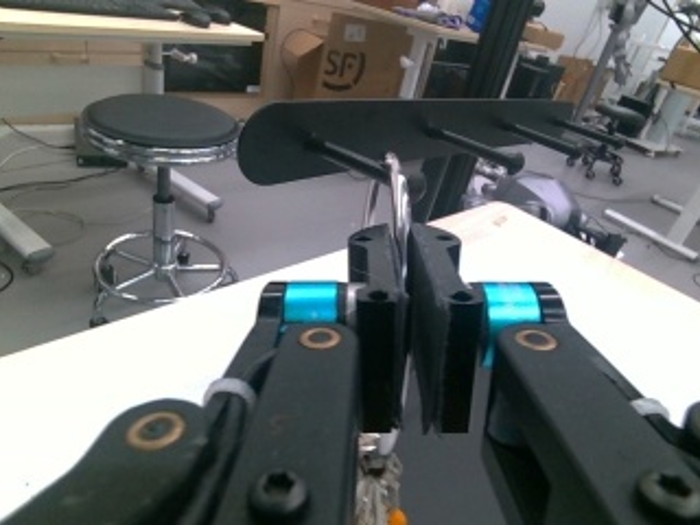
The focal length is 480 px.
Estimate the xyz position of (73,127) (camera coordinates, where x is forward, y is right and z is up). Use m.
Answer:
(2.031, -1.177, 0.573)

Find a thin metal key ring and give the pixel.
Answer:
(397, 202)

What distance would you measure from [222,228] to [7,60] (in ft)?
2.47

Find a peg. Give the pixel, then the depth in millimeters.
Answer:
[351, 158], 140 millimeters

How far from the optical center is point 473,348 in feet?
0.27

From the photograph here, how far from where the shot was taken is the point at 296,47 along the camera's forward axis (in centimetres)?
230.8

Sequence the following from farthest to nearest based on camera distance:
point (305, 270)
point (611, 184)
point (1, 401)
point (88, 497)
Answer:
point (611, 184) > point (305, 270) > point (1, 401) > point (88, 497)

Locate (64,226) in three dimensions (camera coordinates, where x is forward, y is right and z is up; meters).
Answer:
(1.469, -0.877, 0.111)

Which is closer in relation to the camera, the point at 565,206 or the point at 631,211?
the point at 565,206

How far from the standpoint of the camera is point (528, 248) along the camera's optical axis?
1.820ft

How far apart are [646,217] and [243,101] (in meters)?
2.31

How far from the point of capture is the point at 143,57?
154.9 centimetres

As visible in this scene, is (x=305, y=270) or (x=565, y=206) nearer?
(x=305, y=270)

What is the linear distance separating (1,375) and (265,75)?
8.291 ft

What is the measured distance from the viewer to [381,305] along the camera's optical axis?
84 millimetres

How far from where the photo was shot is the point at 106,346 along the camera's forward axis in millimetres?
308

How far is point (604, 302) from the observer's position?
48.2 cm

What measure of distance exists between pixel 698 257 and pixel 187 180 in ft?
7.87

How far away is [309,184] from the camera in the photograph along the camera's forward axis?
2.06 meters
